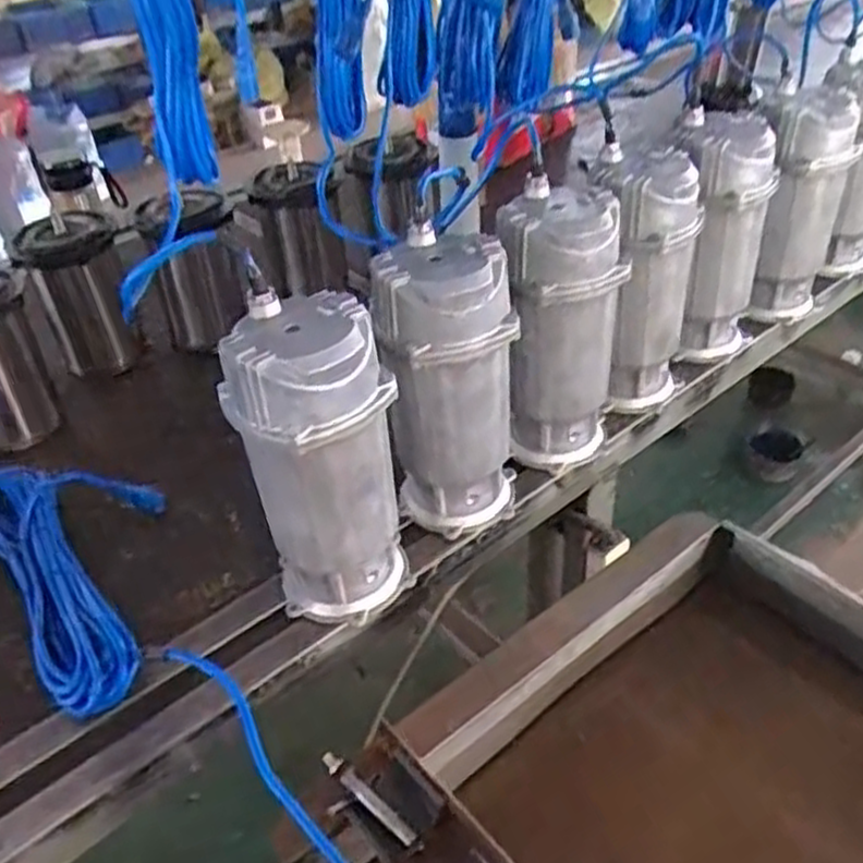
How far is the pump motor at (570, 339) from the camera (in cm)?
88.7
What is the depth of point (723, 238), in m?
0.978
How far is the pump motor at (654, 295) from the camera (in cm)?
95.5
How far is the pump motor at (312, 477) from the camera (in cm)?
73.5
